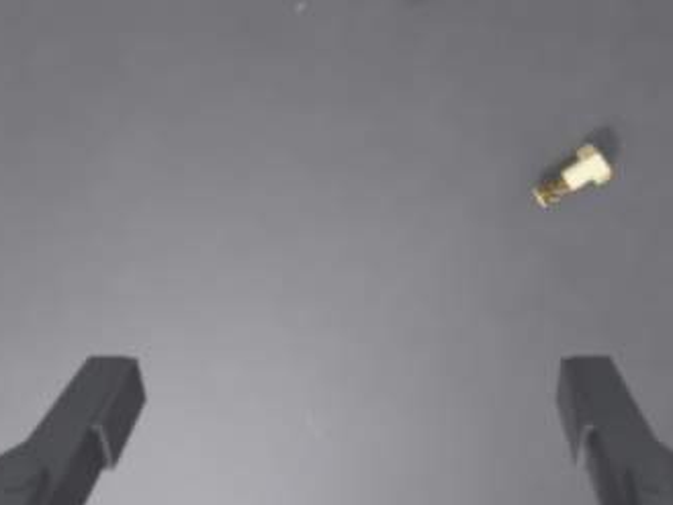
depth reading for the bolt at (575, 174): 0.224 m
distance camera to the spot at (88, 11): 0.254 m
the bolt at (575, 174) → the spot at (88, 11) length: 0.198 m
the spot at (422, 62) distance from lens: 0.234 m
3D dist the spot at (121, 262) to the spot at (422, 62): 0.149 m
